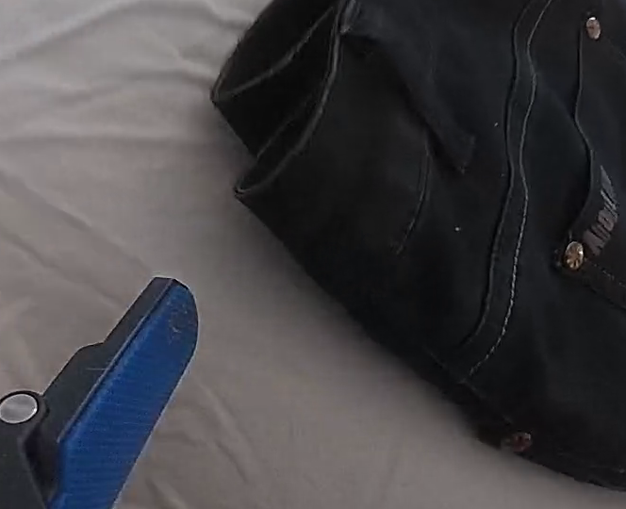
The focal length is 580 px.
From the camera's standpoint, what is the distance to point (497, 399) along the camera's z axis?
0.205 m

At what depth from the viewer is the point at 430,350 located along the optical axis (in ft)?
0.636

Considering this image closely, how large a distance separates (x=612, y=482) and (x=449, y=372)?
0.123 m

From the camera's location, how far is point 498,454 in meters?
0.216

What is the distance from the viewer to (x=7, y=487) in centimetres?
6.4

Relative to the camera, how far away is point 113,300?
6.22 inches

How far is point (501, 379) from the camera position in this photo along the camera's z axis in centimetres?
20.2

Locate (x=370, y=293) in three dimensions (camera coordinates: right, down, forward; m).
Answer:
(0.018, 0.012, 0.184)

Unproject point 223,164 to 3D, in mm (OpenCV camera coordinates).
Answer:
(-28, -27, 180)

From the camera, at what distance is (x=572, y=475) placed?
9.17 inches

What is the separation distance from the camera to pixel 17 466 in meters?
0.068

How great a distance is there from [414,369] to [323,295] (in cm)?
4.3

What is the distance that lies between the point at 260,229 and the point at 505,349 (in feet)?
0.312

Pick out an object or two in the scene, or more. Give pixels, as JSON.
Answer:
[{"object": "white bed", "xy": [81, 121]}, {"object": "black pants", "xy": [505, 139]}]
